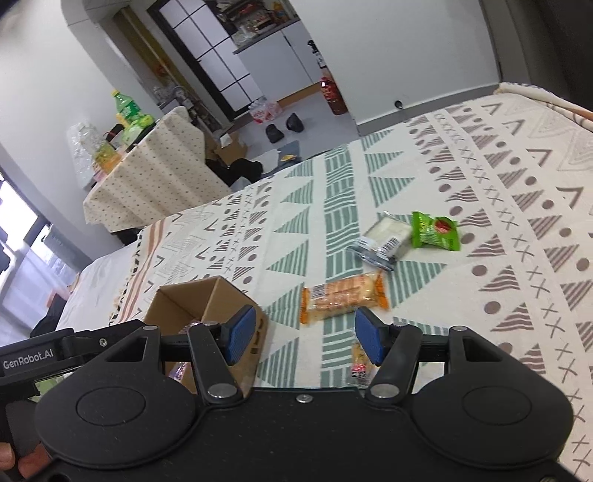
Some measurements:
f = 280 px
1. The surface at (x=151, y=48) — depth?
It's about 229.6 centimeters away.
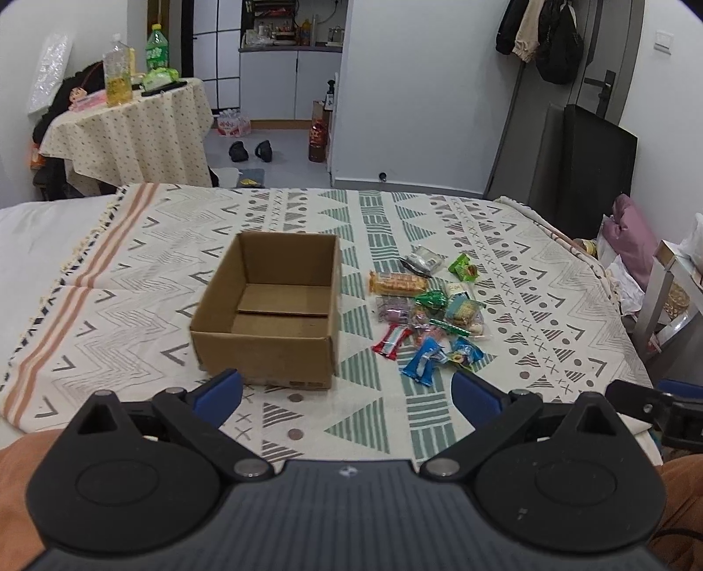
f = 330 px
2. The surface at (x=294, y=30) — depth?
It's about 225.8 centimeters away.
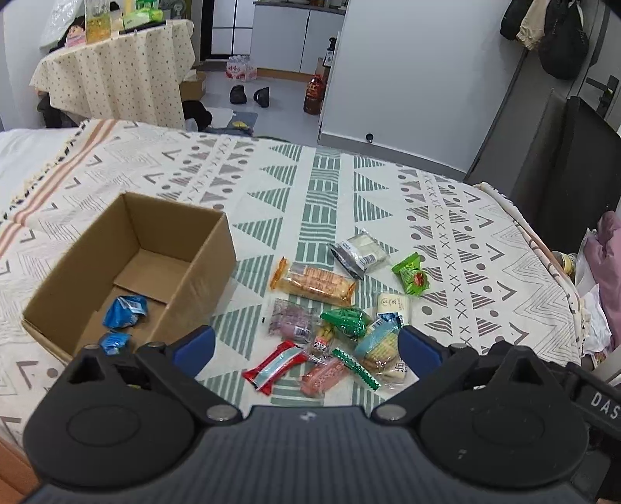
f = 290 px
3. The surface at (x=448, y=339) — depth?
It's about 34.4 centimeters away.
